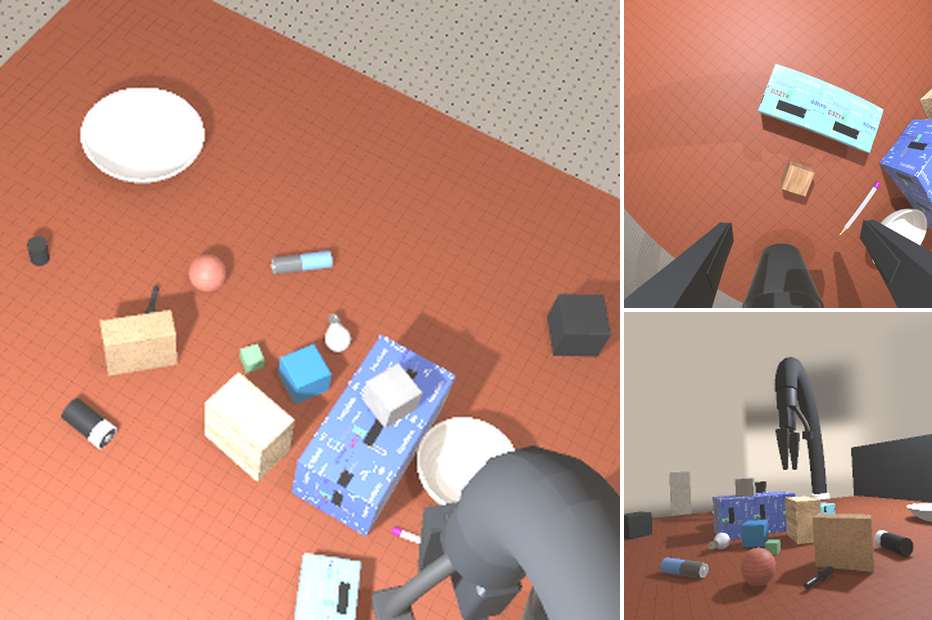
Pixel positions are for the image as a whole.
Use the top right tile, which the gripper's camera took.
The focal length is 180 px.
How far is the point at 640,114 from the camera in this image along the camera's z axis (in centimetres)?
20.9

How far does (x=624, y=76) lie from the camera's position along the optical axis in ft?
0.654

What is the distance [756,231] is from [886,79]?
0.273 m

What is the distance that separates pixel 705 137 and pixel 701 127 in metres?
0.013

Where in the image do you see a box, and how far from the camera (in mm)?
(821,108), 180 mm

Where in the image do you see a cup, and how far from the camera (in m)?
[782, 276], 0.157 m

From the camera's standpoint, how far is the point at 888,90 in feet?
0.674

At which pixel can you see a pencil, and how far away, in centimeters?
[861, 206], 22.1 centimeters

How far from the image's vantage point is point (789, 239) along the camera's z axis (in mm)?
233

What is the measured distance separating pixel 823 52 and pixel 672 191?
0.900 ft

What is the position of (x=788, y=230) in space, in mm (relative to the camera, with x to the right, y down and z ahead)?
(13, 102, 231)

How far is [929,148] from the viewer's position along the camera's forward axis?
14.6 cm

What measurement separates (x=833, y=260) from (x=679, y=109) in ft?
1.013

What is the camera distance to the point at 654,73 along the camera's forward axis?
0.201 metres

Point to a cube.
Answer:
[797,178]

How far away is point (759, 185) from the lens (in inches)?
8.76

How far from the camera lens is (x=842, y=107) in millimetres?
180

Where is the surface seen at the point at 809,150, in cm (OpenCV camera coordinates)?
(3.8, -0.4, 21.7)
